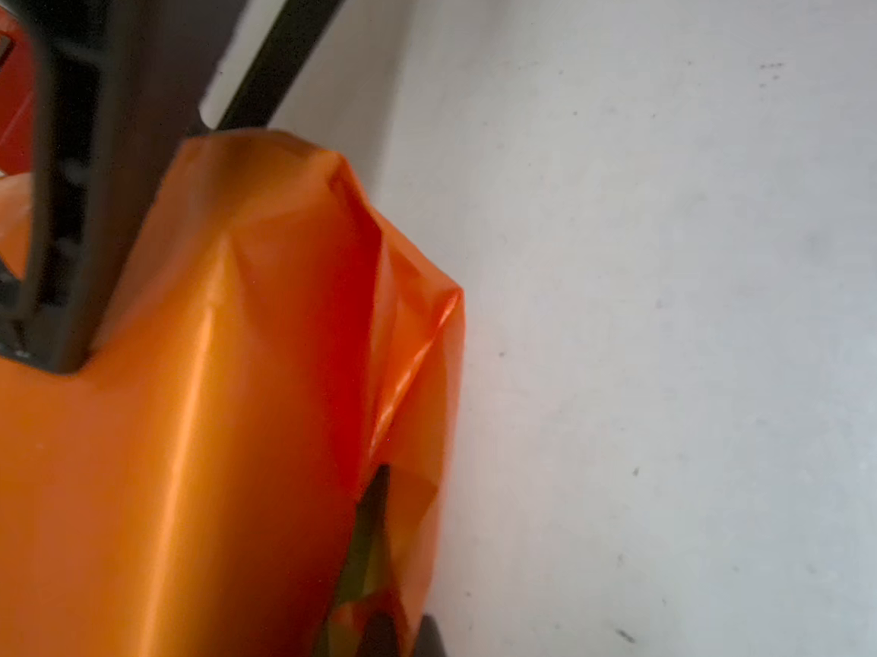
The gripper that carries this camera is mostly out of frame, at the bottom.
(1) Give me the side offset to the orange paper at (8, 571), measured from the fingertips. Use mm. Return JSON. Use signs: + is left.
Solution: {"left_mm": 67}
